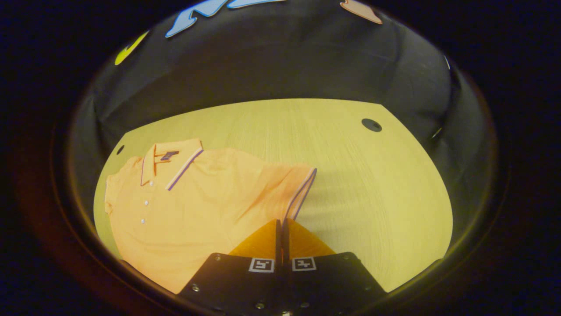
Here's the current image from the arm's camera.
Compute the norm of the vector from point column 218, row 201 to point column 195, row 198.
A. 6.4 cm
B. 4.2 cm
B
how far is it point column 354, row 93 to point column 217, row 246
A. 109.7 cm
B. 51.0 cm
B
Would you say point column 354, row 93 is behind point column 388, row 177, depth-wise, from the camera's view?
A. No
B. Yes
B
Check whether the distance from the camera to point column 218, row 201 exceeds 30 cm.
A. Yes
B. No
B
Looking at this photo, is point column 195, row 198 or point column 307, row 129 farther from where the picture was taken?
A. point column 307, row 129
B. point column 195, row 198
A
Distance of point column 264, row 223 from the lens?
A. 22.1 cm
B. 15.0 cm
B
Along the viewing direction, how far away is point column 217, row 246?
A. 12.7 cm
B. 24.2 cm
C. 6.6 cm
A
